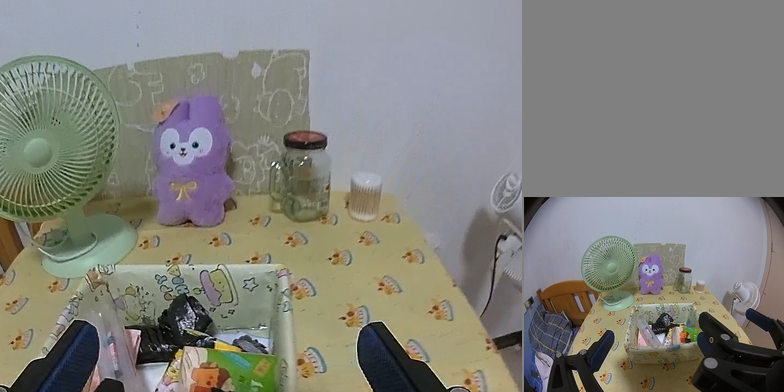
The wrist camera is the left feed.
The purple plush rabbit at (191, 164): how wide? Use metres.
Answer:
Close to 0.121 m.
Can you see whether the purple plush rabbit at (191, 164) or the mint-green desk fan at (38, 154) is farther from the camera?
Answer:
The purple plush rabbit, it's more distant.
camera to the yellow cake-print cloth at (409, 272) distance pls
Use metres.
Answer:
Close to 0.413 m.
